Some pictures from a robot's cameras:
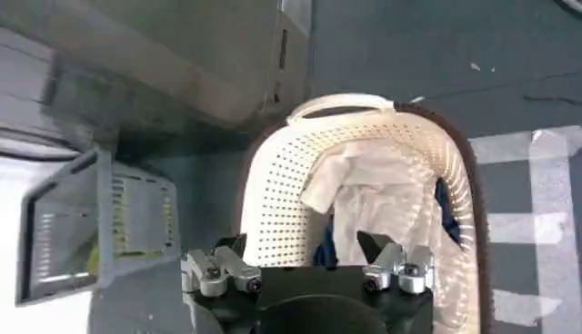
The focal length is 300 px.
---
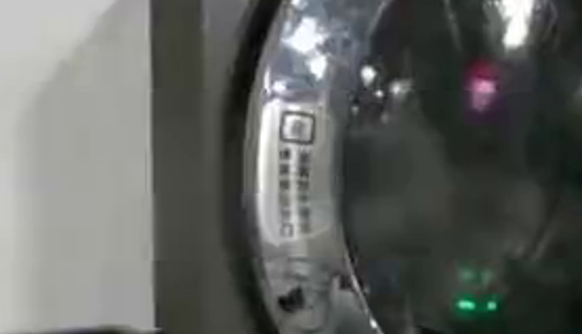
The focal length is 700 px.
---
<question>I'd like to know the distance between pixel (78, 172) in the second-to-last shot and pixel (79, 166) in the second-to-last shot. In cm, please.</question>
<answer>2.3 cm.</answer>
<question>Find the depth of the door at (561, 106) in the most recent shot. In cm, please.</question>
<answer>59.2 cm.</answer>
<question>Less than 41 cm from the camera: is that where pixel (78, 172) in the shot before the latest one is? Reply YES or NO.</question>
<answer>NO.</answer>
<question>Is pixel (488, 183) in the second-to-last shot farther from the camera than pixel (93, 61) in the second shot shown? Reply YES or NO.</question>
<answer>NO.</answer>
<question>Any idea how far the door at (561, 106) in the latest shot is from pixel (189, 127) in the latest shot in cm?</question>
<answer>31.1 cm.</answer>
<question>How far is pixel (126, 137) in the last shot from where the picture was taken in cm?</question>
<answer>130.0 cm.</answer>
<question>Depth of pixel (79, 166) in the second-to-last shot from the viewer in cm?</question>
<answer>55.6 cm.</answer>
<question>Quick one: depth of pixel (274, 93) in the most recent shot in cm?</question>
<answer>52.7 cm.</answer>
